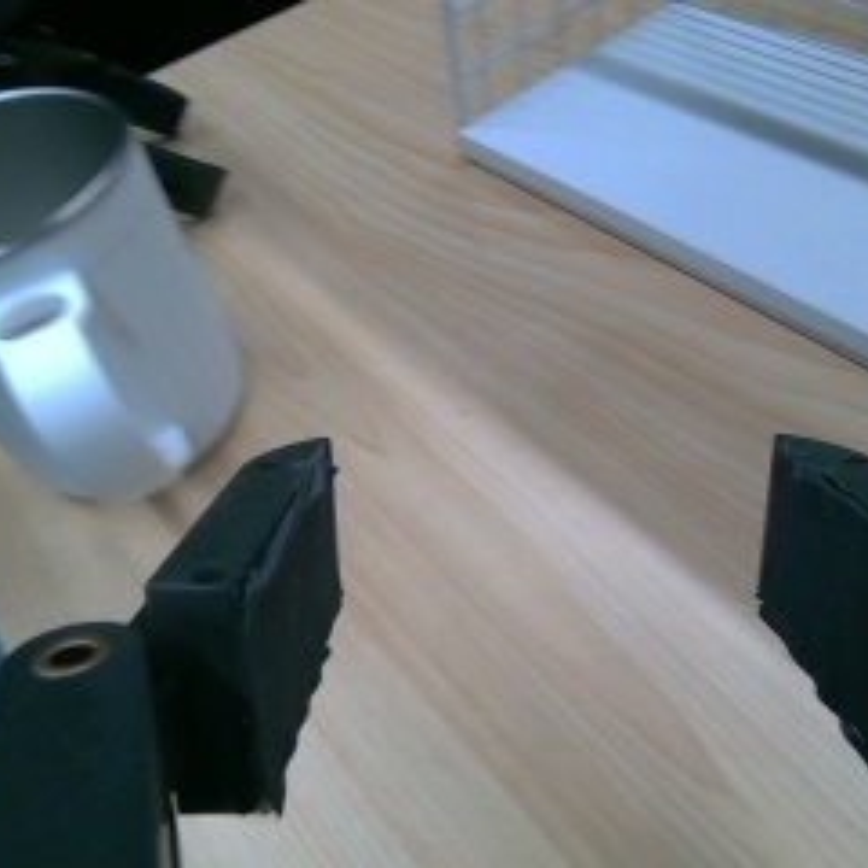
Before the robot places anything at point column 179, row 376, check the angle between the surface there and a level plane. 88°
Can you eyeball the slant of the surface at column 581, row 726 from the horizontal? 0°
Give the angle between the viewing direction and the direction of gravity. 39°
